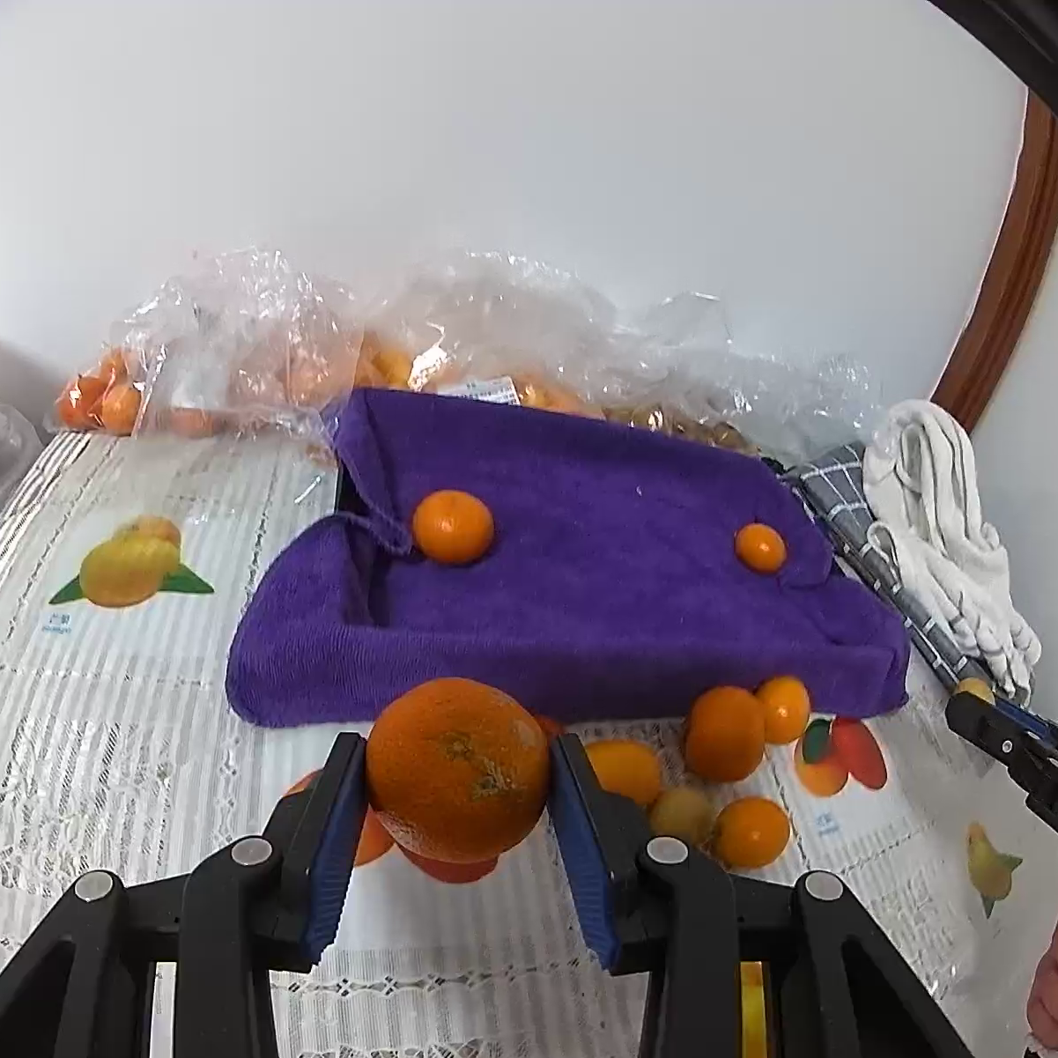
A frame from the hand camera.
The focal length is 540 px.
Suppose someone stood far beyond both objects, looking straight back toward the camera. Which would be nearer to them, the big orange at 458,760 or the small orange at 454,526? the small orange
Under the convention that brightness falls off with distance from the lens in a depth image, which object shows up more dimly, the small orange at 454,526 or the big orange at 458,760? the small orange
